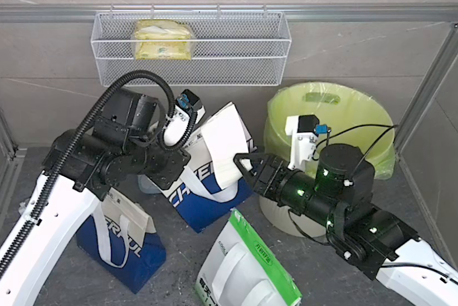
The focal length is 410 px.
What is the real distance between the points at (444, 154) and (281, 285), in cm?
69.8
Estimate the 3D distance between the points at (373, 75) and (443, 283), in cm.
75.1
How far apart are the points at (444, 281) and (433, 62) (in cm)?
78.5
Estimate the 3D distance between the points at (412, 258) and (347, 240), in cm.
7.6
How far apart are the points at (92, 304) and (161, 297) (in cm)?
15.7
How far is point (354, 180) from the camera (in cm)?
50.9
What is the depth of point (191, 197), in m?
0.77
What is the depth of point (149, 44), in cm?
88.1
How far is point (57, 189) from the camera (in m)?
0.46
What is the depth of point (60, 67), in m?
1.06
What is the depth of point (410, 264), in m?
0.49
